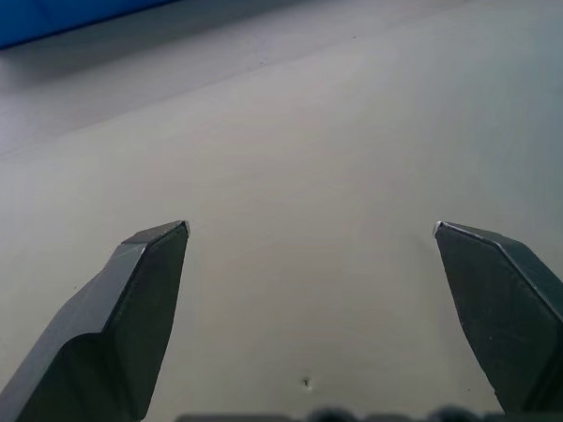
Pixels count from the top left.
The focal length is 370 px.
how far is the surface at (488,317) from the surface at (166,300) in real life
~69 mm.
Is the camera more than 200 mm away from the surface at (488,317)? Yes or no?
No.
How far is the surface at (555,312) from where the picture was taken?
~60 mm.
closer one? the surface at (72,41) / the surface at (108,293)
The surface at (108,293).
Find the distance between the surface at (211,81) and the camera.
~205 mm.
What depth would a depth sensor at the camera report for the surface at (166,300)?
~82 mm.
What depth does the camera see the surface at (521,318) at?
~67 mm.
